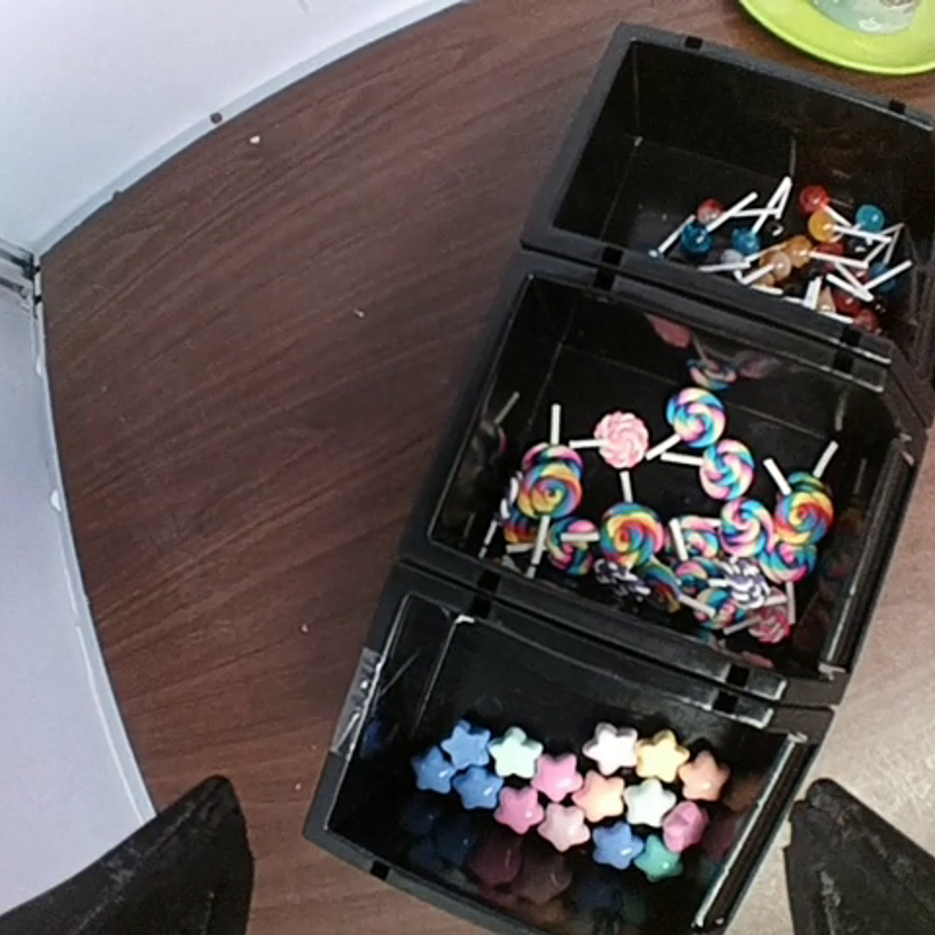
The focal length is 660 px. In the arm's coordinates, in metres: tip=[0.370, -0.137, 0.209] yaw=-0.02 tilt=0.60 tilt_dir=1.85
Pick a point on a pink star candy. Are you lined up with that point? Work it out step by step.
Pink star candy: at (565, 828)
Going straight down, the gripper lands at: (603, 669)
Error right in the image ~ -0.015 m
Error up in the image ~ -0.074 m
Image right, in the arm's axes = (cos(yaw), sin(yaw)) = (cos(-0.02), sin(-0.02)) = (1.000, -0.020)
Image up, in the arm's axes = (-sin(yaw), cos(yaw)) = (0.020, 1.000)
Move = error right * image right + error up * image up = -0.015 * (1.000, -0.020) + (-0.074) * (0.020, 1.000) = (-0.016, -0.074) m
Goal = tip + move = (0.370, -0.137) + (-0.016, -0.074) = (0.354, -0.211) m
Distance to move = sqrt((-0.016)**2 + (-0.074)**2) = 0.076 m
Lined up (within 0.02 m)? 0.076 >= 0.02, so no
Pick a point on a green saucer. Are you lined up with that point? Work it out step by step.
Green saucer: at (916, 49)
Going straight down, the gripper lands at: (603, 669)
Error right in the image ~ 0.199 m
Error up in the image ~ 0.334 m
Image right, in the arm's axes = (cos(yaw), sin(yaw)) = (cos(-0.02), sin(-0.02)) = (1.000, -0.020)
Image up, in the arm's axes = (-sin(yaw), cos(yaw)) = (0.020, 1.000)
Move = error right * image right + error up * image up = 0.199 * (1.000, -0.020) + 0.334 * (0.020, 1.000) = (0.206, 0.330) m
Goal = tip + move = (0.370, -0.137) + (0.206, 0.330) = (0.576, 0.193) m
Distance to move = sqrt(0.206**2 + 0.330**2) = 0.389 m
Lined up (within 0.02 m)? 0.389 >= 0.02, so no
